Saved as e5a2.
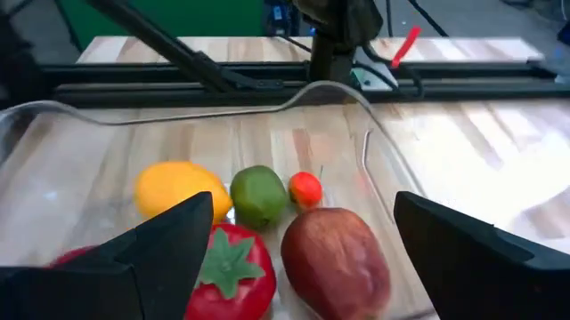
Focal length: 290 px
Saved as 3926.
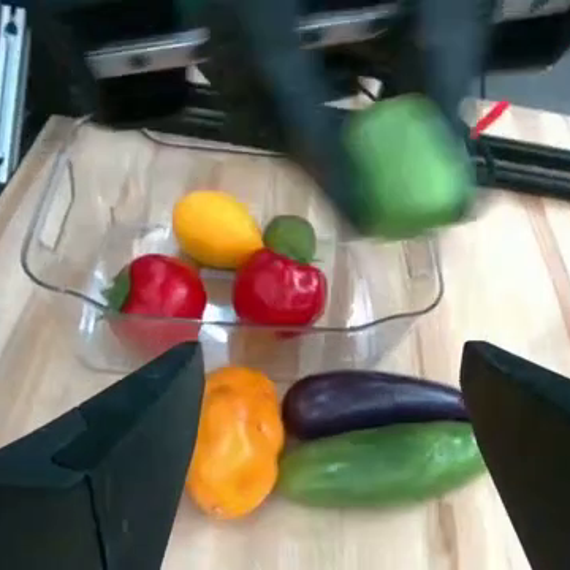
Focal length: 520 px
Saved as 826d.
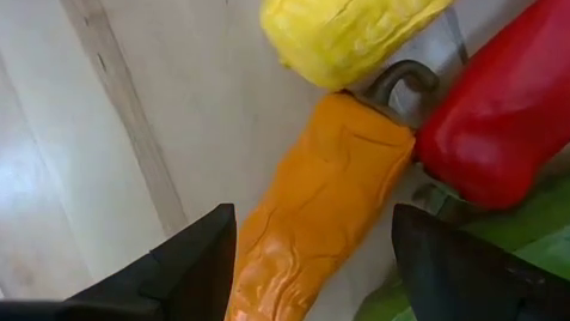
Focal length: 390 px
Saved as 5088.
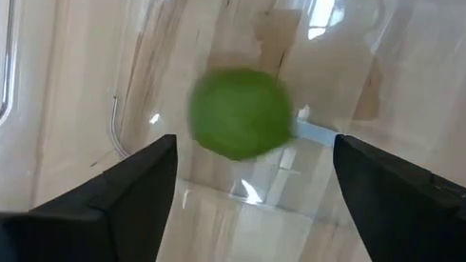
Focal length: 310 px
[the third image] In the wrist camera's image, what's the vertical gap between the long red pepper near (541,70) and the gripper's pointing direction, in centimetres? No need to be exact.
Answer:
4 up
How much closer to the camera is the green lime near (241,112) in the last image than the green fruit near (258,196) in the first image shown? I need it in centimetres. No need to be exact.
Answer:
9
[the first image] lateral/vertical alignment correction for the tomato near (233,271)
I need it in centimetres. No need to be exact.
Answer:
4 to the left, 6 down
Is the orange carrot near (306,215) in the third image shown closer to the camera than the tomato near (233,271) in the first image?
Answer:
Yes
